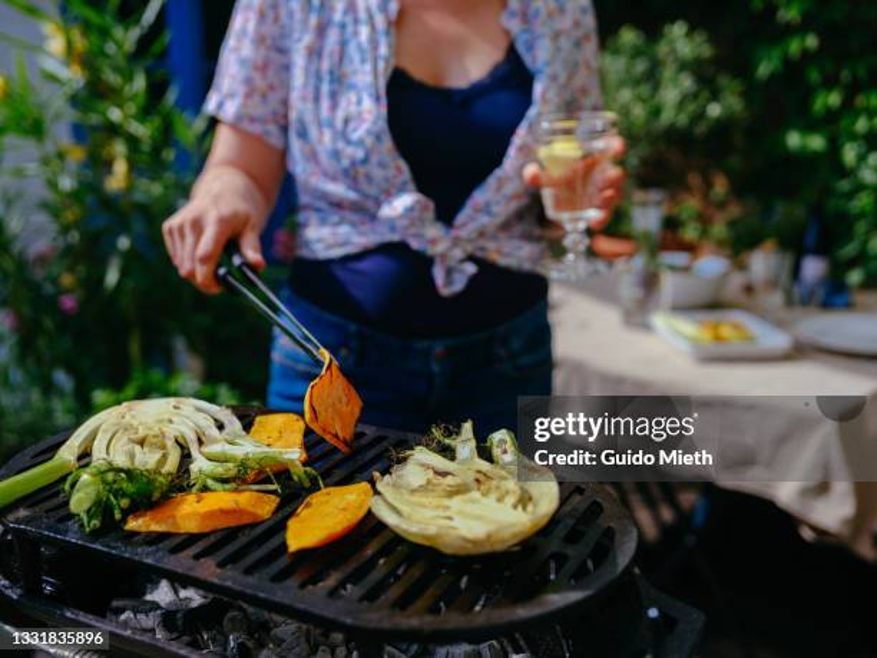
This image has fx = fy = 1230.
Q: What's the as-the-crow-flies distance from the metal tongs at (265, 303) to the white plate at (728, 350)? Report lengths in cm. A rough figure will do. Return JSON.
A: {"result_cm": 73}
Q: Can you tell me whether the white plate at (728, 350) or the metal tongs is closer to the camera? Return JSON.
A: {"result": "metal tongs"}
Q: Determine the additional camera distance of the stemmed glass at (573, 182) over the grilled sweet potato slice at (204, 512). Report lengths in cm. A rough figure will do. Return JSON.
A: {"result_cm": 30}
